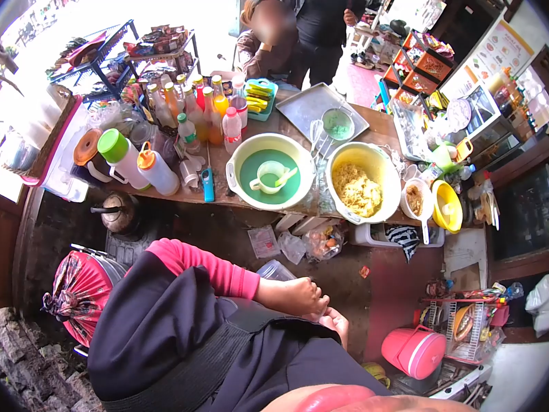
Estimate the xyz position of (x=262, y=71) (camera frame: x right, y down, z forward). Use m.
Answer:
(-0.050, -0.612, 0.823)

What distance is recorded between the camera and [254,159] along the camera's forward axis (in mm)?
743

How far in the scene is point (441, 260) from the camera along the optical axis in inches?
61.02

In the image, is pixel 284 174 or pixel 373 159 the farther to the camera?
pixel 373 159

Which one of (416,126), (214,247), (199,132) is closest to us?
(199,132)

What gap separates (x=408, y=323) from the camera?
1.288 m

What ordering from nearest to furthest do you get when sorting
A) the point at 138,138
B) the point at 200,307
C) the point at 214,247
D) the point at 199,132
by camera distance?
the point at 200,307, the point at 138,138, the point at 199,132, the point at 214,247

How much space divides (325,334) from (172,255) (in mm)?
259

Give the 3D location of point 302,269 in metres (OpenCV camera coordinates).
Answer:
(0.194, 0.435, 1.395)

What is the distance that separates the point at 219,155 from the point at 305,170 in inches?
12.77

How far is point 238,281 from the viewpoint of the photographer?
0.326m

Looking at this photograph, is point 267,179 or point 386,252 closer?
point 267,179

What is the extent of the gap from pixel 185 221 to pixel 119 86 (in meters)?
0.944

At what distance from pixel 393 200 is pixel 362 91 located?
5.652ft

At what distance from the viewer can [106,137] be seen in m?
0.440

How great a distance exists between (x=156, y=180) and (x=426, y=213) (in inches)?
40.63

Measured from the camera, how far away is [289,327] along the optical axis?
24.0 cm

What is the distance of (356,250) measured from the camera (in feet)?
4.695

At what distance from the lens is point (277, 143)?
2.330ft

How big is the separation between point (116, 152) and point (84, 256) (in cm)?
40.1

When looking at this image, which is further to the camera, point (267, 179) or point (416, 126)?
point (416, 126)

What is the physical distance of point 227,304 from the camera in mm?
249

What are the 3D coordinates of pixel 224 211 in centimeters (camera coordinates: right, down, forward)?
(-32.7, 3.5, 136.7)
